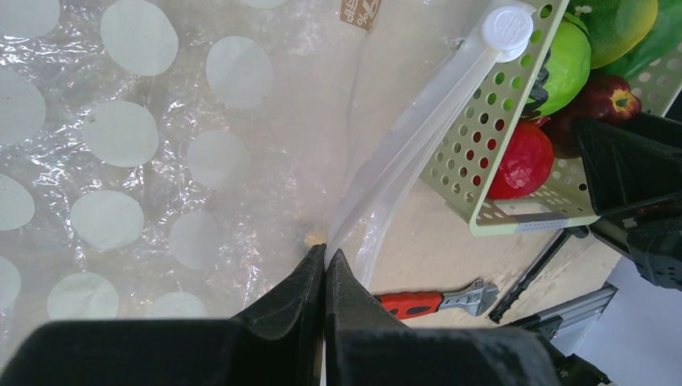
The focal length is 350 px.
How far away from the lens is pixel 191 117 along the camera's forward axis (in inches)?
8.70

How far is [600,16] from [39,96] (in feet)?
1.20

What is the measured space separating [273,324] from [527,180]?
280mm

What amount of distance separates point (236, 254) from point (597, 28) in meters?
0.33

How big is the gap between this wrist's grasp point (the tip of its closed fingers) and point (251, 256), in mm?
166

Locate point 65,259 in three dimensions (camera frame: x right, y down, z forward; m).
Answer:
(-0.186, 0.043, 0.228)

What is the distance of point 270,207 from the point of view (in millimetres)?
280

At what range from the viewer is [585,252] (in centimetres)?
60.8

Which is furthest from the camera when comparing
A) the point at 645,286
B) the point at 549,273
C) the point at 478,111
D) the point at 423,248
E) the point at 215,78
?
the point at 645,286

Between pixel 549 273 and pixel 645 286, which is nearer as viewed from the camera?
pixel 549 273

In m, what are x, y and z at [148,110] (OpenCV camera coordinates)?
(-0.119, -0.051, 0.208)

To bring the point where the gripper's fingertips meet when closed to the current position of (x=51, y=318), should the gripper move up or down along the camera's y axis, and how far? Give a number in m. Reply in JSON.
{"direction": "down", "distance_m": 0.064}

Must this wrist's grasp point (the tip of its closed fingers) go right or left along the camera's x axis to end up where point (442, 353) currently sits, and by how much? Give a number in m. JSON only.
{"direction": "right", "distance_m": 0.016}

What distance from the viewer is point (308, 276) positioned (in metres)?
0.10

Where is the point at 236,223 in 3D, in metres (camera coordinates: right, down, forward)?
(-0.086, 0.023, 0.273)

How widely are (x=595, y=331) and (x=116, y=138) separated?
40.48 inches

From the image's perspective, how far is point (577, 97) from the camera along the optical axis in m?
0.29

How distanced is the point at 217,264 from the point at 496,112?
0.25 m

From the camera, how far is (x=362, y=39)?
246 mm

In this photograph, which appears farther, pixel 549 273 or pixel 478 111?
pixel 549 273

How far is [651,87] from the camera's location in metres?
0.33

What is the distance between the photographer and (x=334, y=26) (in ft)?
0.76

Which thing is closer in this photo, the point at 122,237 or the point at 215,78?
the point at 215,78

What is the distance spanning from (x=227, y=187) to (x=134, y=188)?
5.9 centimetres

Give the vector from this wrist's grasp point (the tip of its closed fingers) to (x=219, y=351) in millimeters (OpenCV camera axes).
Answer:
(-4, -10, -117)

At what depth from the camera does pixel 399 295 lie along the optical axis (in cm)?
40.9

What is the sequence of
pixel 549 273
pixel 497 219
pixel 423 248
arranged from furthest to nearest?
pixel 549 273
pixel 423 248
pixel 497 219
